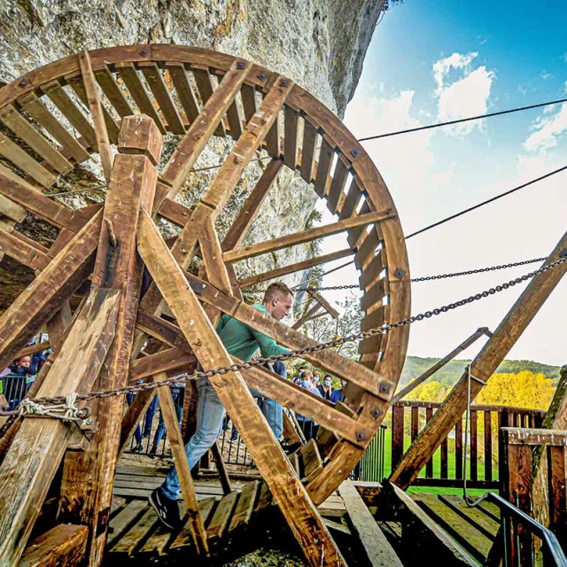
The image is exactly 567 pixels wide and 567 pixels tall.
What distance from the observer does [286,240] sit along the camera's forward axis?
318cm

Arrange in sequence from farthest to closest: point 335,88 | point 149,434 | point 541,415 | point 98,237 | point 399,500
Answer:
point 335,88
point 149,434
point 541,415
point 399,500
point 98,237

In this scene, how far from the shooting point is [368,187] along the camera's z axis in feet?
11.0

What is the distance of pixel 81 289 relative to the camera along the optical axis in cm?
338

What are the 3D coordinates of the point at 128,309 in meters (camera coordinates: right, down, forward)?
(-1.11, 0.19, 2.57)

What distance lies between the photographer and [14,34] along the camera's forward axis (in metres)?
4.23

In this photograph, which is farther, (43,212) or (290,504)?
(43,212)

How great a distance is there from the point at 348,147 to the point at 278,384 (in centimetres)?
224

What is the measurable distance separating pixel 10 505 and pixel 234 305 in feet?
5.54

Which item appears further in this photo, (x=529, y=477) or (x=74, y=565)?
(x=529, y=477)

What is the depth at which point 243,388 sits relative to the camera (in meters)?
2.33

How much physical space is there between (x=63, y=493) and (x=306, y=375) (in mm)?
6299

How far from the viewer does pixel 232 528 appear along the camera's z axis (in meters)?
2.68

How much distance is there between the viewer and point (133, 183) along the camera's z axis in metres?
2.68

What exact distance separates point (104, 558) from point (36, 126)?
514cm

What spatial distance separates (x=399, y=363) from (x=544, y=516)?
1517mm

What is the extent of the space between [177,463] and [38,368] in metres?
5.53

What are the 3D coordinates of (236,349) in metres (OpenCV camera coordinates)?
(-0.43, 0.61, 3.29)

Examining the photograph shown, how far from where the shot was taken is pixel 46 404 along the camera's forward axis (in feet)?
6.45

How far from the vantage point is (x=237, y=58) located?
3445 mm

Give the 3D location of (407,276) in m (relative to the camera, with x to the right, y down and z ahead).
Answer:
(1.10, -0.06, 3.19)

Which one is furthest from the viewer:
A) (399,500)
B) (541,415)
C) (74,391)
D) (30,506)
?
(541,415)

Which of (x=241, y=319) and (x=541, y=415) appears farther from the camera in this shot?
(x=541, y=415)
